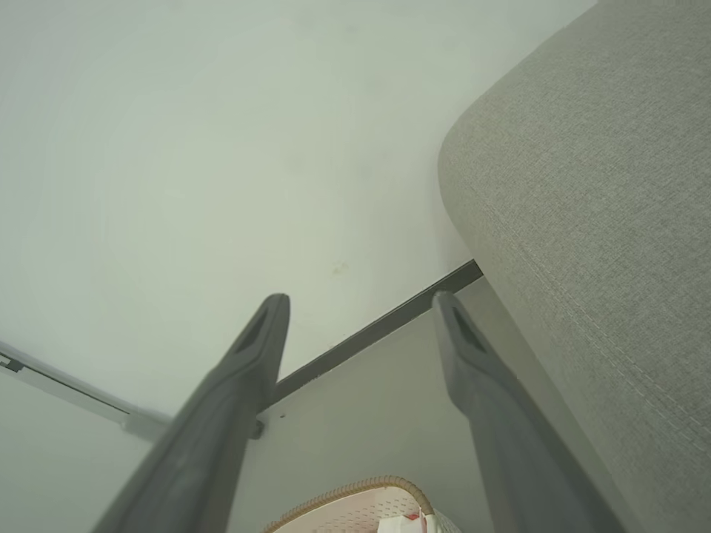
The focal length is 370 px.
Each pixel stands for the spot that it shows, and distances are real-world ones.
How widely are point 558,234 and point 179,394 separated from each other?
34.76 inches

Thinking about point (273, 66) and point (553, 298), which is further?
point (273, 66)

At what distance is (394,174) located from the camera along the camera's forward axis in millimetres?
580

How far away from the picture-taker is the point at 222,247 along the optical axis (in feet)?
2.107

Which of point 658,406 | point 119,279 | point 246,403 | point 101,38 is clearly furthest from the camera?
point 119,279

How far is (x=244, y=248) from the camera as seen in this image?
64.4 cm

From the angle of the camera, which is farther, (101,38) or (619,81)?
(101,38)

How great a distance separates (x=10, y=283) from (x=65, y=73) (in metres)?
0.408

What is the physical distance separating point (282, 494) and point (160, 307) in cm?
43.7

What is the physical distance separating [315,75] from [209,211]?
0.265 metres

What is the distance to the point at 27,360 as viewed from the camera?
2.478 ft

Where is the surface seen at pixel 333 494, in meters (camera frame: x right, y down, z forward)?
(-0.029, 0.296, 0.449)

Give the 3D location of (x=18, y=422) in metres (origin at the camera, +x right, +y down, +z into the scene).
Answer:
(-0.650, 0.299, 0.687)

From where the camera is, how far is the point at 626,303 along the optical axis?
0.184 metres

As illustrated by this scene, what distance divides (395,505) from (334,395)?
374 millimetres

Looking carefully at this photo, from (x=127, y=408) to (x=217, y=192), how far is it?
0.621 meters

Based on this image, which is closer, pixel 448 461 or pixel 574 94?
pixel 574 94

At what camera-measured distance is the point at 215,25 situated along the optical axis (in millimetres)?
468

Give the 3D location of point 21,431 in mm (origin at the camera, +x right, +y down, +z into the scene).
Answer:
(-642, 315, 684)

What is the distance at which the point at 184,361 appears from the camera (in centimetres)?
79.4

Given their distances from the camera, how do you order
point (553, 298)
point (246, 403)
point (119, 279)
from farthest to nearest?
point (119, 279), point (553, 298), point (246, 403)

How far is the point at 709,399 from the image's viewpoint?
136 millimetres

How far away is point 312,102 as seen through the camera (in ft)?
1.706
